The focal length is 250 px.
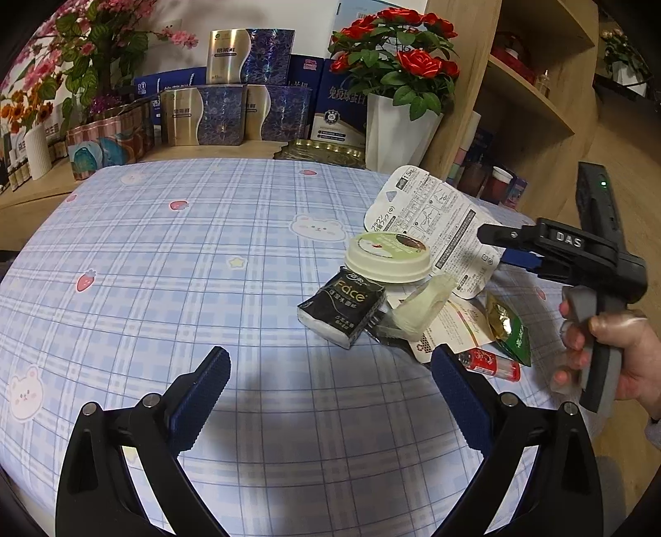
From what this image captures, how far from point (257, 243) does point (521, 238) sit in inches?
9.86

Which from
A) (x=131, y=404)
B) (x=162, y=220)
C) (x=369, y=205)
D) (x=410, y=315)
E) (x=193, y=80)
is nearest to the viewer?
(x=131, y=404)

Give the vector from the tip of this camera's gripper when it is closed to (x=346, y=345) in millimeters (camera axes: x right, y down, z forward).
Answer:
(13, 17, 49)

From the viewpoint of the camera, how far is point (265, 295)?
0.693 ft

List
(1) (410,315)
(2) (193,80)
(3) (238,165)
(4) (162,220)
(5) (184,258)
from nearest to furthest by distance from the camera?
(1) (410,315)
(5) (184,258)
(4) (162,220)
(3) (238,165)
(2) (193,80)

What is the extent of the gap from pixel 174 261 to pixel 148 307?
5.8 centimetres

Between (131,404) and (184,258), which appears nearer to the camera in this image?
(131,404)

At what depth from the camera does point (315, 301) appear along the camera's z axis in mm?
193

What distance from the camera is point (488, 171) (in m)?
0.58

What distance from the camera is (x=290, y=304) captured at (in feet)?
0.69

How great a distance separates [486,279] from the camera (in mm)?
240

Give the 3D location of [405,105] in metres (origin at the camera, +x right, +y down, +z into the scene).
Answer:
(0.150, -0.327, 0.399)

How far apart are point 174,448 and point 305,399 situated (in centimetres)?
11.2

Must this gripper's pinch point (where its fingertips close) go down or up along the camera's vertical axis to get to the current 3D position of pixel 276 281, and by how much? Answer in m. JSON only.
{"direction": "up", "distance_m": 0.029}

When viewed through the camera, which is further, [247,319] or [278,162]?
[278,162]

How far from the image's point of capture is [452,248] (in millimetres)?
258

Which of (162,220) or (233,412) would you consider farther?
(162,220)

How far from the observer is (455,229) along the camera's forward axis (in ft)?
0.84

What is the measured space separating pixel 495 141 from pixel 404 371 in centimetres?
99.7

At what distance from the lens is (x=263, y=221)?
11.29 inches

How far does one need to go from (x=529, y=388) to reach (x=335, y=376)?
8.14 inches

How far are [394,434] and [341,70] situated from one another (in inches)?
24.10

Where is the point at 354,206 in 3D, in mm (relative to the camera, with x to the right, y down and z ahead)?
(36, -97, 354)

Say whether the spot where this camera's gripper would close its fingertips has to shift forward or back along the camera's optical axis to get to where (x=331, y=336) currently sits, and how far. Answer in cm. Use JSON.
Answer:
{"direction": "forward", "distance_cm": 5.1}

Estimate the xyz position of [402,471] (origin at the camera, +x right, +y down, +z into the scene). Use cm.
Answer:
(4.8, 12.9, 12.4)

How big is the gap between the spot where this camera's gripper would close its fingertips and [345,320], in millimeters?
53

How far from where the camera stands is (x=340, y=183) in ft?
1.34
